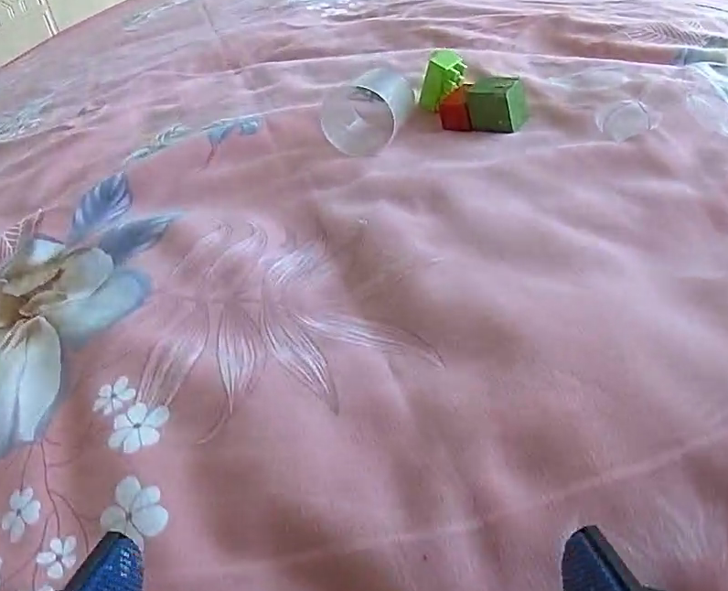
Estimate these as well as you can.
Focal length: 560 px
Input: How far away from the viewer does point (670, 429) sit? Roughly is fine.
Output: 6 in
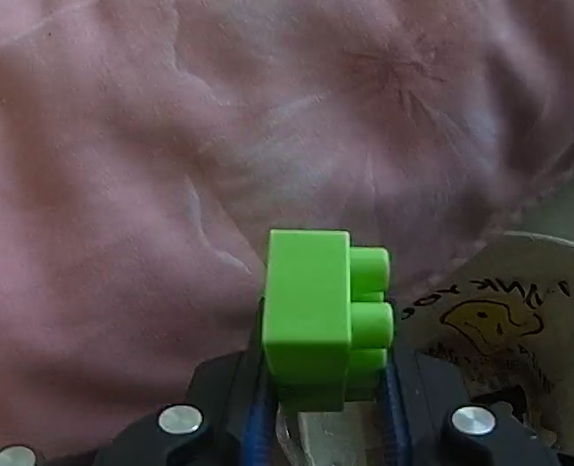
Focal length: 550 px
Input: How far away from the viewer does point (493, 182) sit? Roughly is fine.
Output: 8 in
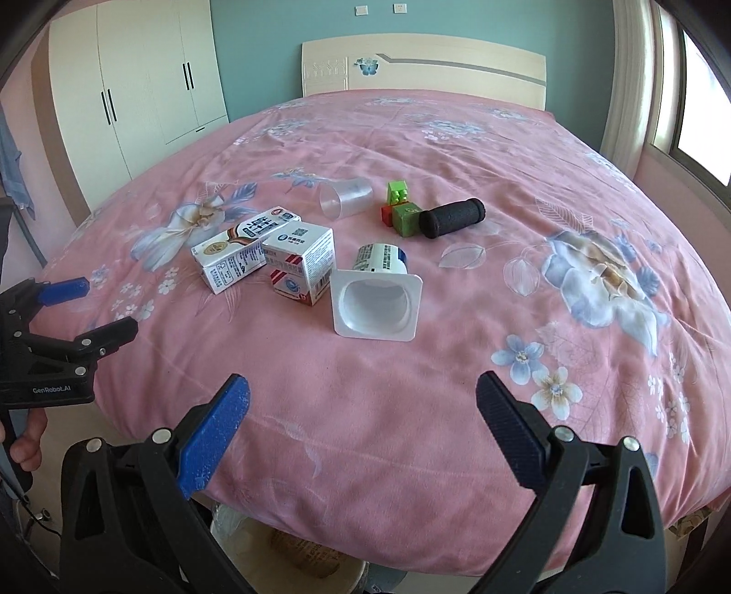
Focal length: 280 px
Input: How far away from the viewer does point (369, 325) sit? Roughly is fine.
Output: 9 in
